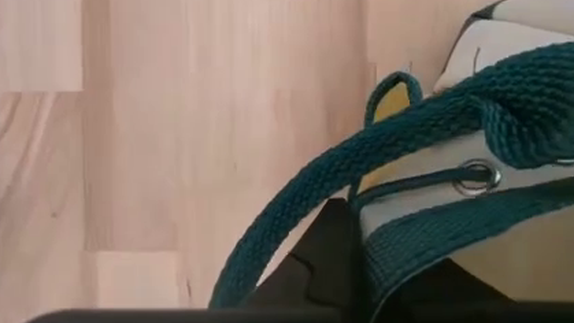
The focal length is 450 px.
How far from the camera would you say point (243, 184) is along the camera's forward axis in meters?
0.216

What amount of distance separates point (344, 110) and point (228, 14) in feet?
0.236

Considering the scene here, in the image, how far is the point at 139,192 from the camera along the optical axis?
0.221m

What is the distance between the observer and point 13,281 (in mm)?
231

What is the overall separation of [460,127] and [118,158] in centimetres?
17.1

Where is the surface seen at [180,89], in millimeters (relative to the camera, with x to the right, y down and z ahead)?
(-51, -35, 215)

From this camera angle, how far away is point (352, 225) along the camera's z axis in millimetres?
88

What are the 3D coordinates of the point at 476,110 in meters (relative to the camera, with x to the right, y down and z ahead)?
(0.043, -0.012, 0.099)

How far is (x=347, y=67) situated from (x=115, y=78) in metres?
0.112

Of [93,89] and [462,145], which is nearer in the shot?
[462,145]

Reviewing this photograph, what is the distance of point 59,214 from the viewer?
0.226 m

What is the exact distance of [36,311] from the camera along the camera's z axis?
0.231m

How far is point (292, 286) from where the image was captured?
0.210 feet

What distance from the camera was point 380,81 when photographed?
0.679ft

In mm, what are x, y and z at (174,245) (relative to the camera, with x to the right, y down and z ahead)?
(-54, 41, 222)

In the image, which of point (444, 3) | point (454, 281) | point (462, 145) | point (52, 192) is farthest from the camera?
point (52, 192)

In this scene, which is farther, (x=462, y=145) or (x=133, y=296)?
(x=133, y=296)

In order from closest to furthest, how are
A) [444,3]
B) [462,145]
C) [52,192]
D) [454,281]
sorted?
[454,281], [462,145], [444,3], [52,192]

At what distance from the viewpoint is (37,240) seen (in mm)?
228

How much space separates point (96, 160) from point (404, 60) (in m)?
0.157

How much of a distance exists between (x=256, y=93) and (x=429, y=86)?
8.2cm

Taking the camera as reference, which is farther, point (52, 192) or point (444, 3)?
point (52, 192)

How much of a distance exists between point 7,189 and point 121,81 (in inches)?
3.12
